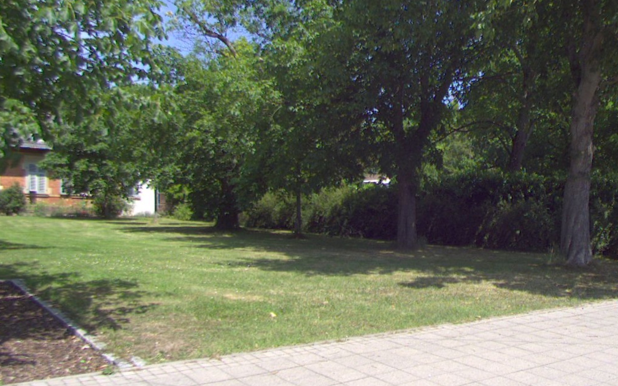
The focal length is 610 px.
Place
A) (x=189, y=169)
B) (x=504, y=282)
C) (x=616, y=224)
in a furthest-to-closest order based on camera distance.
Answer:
(x=189, y=169), (x=616, y=224), (x=504, y=282)

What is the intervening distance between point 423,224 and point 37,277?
14307mm

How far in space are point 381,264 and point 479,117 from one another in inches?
551

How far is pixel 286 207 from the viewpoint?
1001 inches

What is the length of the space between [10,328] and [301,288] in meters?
3.78

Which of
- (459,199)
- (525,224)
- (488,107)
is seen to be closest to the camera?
(525,224)

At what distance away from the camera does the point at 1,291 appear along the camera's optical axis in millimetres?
9191

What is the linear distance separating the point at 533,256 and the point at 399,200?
4.21m

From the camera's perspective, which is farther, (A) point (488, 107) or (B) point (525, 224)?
(A) point (488, 107)

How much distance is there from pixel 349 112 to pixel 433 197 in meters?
7.02

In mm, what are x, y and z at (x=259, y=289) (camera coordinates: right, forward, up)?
(-680, 8851, -1338)

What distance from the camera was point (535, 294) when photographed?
893cm

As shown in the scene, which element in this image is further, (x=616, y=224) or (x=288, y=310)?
(x=616, y=224)

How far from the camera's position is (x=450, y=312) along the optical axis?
7271 millimetres

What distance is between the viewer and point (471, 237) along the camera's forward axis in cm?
2026

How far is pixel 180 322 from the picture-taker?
669cm

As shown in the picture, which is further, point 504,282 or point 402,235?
point 402,235

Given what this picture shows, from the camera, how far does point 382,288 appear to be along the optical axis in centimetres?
937

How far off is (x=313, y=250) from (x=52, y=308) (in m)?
9.53

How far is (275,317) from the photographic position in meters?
6.98

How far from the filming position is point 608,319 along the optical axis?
23.0 ft

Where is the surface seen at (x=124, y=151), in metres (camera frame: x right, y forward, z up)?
(-9.54, 34.10, 2.05)

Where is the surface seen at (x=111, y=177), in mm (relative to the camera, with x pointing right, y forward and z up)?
(-11967, 40027, 884)
